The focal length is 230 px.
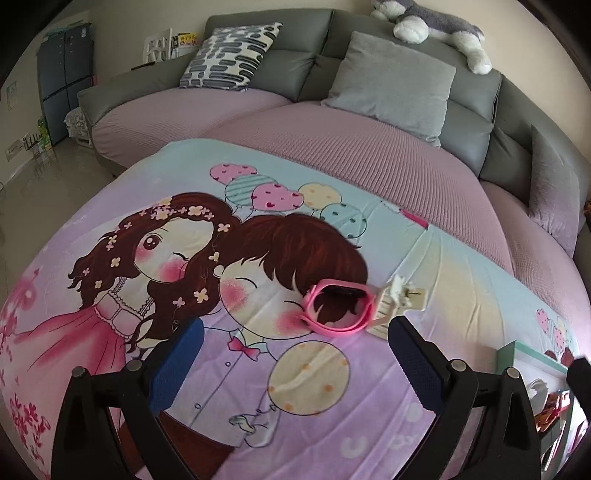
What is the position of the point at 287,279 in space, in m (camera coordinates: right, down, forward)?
(-0.007, 0.023, 0.204)

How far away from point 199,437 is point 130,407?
11.4cm

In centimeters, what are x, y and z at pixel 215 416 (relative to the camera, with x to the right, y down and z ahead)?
(-5.8, 11.8, 12.7)

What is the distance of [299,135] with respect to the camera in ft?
1.417

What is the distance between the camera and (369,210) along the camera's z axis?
0.287m

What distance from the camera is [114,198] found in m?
0.238

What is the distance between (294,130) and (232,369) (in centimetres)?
46.7

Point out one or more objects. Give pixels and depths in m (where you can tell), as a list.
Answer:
- white clip (397,301): 0.168 m
- cartoon-print cloth (110,366)

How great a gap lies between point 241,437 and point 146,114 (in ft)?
2.860

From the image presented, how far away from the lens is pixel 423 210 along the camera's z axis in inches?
12.99

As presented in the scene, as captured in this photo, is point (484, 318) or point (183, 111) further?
point (183, 111)

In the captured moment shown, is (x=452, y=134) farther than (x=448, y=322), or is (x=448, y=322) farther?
(x=452, y=134)

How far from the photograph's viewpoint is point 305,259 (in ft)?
0.723

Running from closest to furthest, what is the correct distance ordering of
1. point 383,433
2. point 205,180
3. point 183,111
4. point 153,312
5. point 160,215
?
point 383,433 → point 153,312 → point 160,215 → point 205,180 → point 183,111

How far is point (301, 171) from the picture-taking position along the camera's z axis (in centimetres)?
32.8

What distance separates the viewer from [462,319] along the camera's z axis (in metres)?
0.198

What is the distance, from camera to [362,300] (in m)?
0.197

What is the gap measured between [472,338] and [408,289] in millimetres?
125
